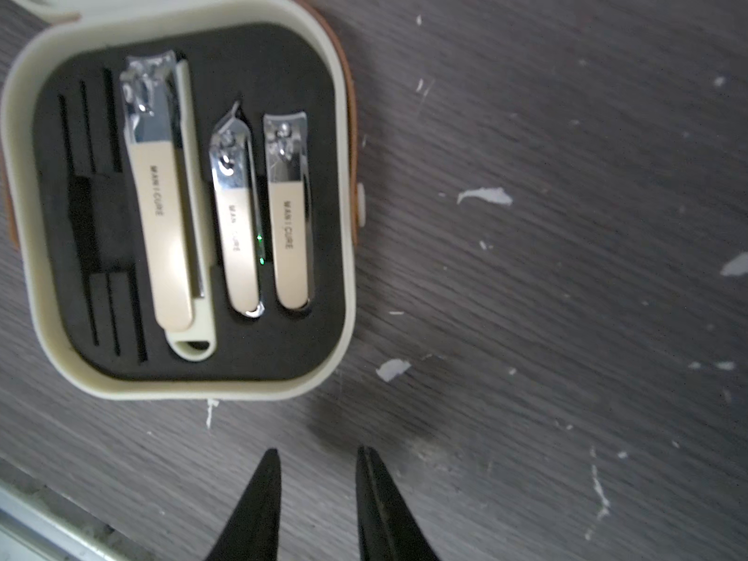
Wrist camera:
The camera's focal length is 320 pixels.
Q1. What is the full left/right, up/down, forward/back move of the jaws toward the cream case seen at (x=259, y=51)? Report lengths in inches.
A1. To land the fingertips on the cream case, translate the gripper 0.9 in left, 4.0 in up and 1.8 in forward.

Q2. How far sideways, vertically and forward or back is the small clipper seen at (x=284, y=127) from the tool tip? Report lengths in inches.
A2. My fingers reach the small clipper seen at (x=284, y=127) once I move 0.6 in left, 3.3 in up and 1.5 in forward.

